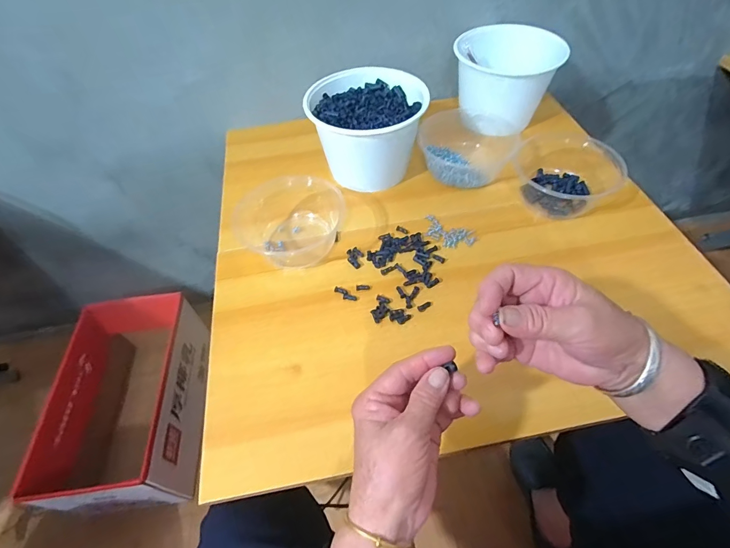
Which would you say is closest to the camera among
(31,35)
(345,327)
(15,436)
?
(345,327)

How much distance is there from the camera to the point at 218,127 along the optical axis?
65.8 cm

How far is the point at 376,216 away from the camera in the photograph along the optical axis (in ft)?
1.719

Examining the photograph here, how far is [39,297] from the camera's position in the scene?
91.6 cm

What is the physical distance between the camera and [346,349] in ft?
1.343

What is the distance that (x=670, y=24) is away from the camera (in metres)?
0.634

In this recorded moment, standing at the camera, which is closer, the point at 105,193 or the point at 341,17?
the point at 341,17

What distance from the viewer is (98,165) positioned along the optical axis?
674 mm

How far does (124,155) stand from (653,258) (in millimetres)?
814

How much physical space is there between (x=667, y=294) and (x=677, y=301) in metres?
0.012

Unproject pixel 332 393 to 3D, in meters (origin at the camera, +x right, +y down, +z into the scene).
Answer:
(-0.033, 0.120, 0.383)

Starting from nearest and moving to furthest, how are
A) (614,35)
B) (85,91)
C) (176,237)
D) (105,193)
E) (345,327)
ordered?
(345,327) → (85,91) → (614,35) → (105,193) → (176,237)

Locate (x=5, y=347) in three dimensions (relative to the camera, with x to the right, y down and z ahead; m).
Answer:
(-0.907, 0.186, 0.961)

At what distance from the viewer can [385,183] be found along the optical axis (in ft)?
1.748

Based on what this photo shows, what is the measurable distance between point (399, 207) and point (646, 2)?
0.525 metres

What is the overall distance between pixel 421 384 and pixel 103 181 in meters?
0.721

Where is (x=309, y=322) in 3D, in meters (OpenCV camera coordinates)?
(-0.061, 0.054, 0.425)

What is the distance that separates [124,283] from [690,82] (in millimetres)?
1256

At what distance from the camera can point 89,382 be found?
2.553 ft

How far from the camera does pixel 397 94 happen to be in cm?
53.7

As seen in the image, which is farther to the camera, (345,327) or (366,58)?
(366,58)

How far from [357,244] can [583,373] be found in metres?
0.301
